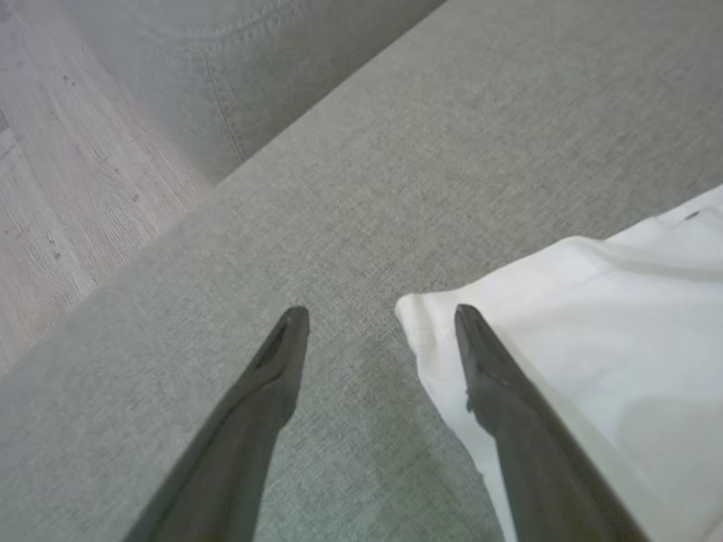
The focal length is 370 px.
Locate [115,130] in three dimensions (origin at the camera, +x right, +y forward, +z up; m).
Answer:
(-0.441, 0.677, 0.252)

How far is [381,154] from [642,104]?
10.7cm

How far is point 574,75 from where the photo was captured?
0.153m

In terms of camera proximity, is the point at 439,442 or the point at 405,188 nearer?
the point at 439,442

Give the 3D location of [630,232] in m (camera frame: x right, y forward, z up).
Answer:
(0.096, 0.126, 0.014)

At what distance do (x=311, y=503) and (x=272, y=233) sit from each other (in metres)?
0.105

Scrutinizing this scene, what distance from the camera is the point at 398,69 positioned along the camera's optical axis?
179 mm

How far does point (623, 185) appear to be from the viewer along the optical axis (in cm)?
13.2

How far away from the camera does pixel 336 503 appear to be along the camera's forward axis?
0.117 meters

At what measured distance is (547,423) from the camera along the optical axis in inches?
2.50

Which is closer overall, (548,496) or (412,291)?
(548,496)

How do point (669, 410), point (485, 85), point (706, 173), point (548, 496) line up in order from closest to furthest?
point (548, 496), point (669, 410), point (706, 173), point (485, 85)

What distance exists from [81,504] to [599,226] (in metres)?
0.220

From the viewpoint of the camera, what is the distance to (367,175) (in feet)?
0.522

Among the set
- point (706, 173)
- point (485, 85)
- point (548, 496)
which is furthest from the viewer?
point (485, 85)

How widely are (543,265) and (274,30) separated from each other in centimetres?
23.6

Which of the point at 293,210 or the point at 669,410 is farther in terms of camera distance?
the point at 293,210

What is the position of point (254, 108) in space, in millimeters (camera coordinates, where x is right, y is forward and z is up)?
(-78, 278, 120)

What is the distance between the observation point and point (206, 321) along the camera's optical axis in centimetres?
15.1

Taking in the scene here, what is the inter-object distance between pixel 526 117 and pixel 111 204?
0.689 m

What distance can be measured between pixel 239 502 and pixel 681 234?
155 mm

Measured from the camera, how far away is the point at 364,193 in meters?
0.156

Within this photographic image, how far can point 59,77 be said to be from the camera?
74.0cm
